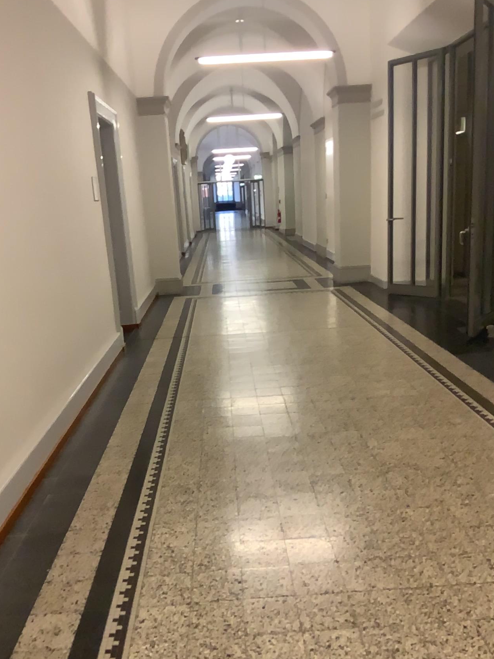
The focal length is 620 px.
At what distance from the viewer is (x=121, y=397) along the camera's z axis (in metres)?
4.83

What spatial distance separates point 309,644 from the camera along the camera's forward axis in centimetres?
211

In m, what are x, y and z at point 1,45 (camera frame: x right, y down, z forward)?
(-1.36, -1.57, 3.42)

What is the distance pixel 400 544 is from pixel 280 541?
52 cm

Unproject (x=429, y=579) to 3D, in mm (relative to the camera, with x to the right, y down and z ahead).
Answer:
(709, 971, 2413)

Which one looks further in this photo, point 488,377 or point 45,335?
point 488,377

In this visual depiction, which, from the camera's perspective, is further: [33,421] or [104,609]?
[33,421]

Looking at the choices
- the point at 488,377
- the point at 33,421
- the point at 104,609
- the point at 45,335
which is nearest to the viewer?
the point at 104,609

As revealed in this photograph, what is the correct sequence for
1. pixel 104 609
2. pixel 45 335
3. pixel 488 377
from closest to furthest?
1. pixel 104 609
2. pixel 45 335
3. pixel 488 377

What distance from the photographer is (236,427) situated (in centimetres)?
410

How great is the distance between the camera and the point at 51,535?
2.86 metres

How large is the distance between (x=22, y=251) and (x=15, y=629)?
6.63 feet

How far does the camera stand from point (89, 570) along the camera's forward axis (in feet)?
8.46

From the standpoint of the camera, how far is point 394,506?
9.79 ft

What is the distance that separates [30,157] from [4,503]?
2092 millimetres

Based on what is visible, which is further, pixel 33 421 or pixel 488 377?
pixel 488 377

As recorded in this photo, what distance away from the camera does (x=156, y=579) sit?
250 cm

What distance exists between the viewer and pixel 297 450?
3688mm

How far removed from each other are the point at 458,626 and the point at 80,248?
3.87 metres

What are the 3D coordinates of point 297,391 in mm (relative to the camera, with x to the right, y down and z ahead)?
(386, 475, 4730)

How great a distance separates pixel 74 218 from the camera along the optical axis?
4847 mm

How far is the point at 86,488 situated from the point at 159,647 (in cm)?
134

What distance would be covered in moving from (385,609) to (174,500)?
1.26 metres
